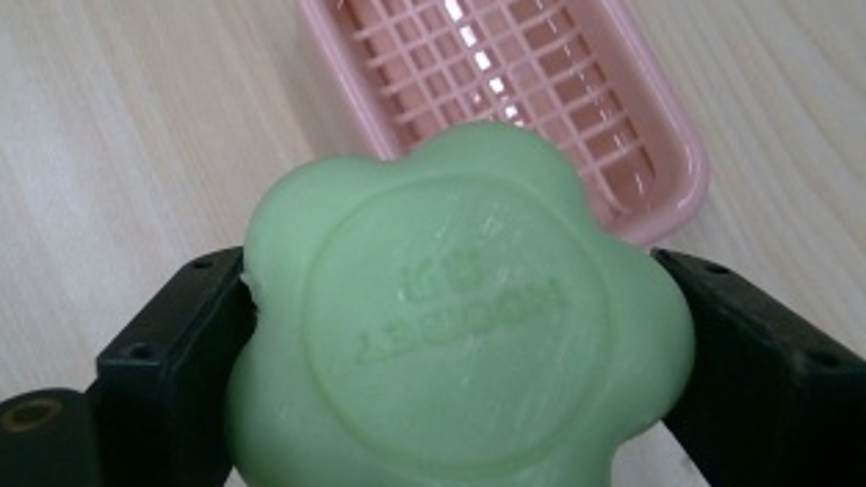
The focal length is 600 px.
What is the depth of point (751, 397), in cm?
7.2
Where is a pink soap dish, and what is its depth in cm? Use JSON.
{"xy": [466, 17], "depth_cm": 18.5}
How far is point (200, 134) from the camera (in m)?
0.195
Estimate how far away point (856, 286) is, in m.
0.200
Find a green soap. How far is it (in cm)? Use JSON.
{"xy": [468, 350], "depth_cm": 6.9}
